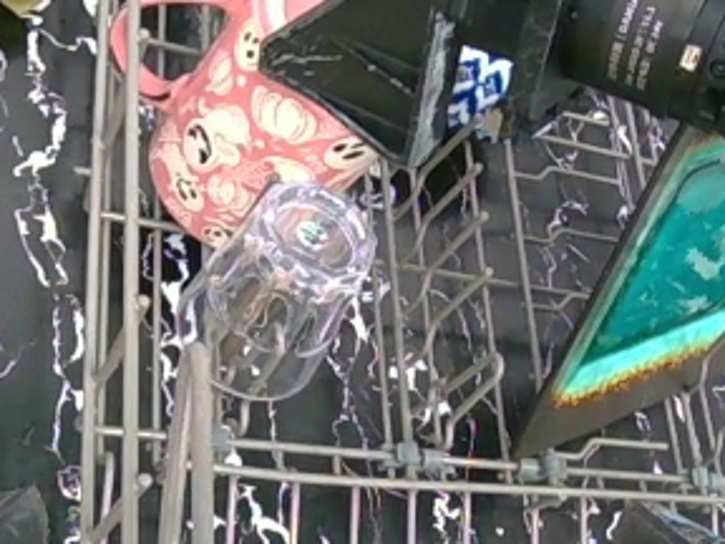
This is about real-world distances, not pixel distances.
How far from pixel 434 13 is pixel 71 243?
272 mm

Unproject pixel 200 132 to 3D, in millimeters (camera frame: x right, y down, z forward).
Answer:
(-69, -58, 428)

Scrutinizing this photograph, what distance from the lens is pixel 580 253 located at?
642 mm

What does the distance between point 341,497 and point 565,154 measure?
0.303 m

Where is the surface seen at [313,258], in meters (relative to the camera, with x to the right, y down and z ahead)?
(-0.018, -0.004, 0.363)

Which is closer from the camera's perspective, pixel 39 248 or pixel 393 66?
pixel 393 66

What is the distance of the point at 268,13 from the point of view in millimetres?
403

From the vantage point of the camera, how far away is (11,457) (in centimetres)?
43.8

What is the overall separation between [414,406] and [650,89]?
264mm

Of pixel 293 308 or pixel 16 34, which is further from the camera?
pixel 16 34

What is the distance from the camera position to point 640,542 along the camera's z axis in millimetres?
136

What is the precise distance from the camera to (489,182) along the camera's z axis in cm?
63.5

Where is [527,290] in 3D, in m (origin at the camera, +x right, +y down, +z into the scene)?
(0.100, 0.013, 0.601)

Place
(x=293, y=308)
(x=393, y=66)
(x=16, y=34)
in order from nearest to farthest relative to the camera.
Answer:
(x=393, y=66) < (x=293, y=308) < (x=16, y=34)

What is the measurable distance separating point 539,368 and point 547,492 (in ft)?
0.273

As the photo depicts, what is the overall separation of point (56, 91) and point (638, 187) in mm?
389

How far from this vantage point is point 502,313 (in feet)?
1.944

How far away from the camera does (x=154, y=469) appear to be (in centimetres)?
45.7

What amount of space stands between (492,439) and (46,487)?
0.244 meters

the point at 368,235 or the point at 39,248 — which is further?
the point at 39,248

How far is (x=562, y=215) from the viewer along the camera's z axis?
65.1 cm

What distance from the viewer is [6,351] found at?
0.460 meters

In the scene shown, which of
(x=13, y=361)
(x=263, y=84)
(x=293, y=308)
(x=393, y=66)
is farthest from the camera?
(x=13, y=361)
